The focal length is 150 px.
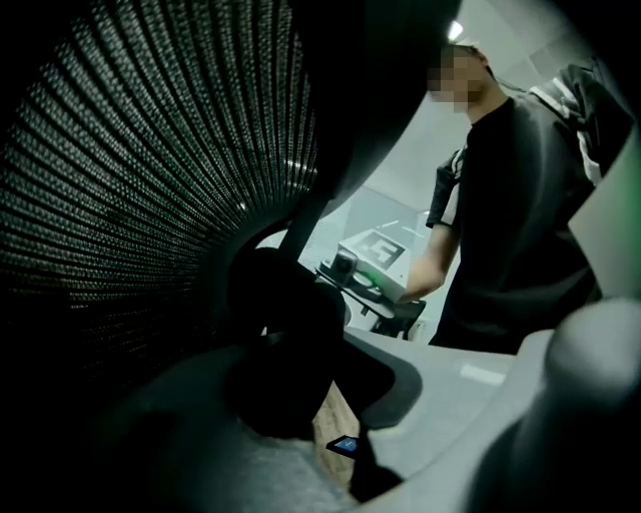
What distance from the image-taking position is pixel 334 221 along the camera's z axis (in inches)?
82.31

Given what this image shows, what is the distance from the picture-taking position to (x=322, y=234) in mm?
2048

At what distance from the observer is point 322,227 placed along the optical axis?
2053 millimetres
